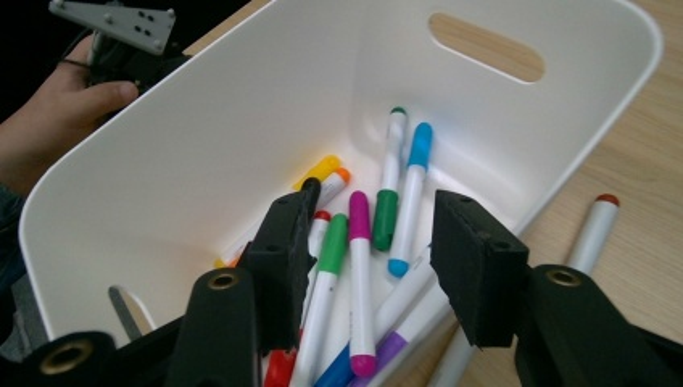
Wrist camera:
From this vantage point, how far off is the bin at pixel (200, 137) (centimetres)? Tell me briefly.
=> Looks like 22.2 centimetres.
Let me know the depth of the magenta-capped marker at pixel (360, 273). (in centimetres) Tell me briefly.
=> About 23.6 centimetres.
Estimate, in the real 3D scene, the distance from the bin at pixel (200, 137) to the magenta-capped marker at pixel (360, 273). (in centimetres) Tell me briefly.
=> It's about 13.6 centimetres.
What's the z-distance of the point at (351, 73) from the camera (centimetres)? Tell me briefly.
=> That's 27.9 centimetres.
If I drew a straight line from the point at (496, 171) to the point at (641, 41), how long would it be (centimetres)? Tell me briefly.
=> My estimate is 13.4 centimetres.
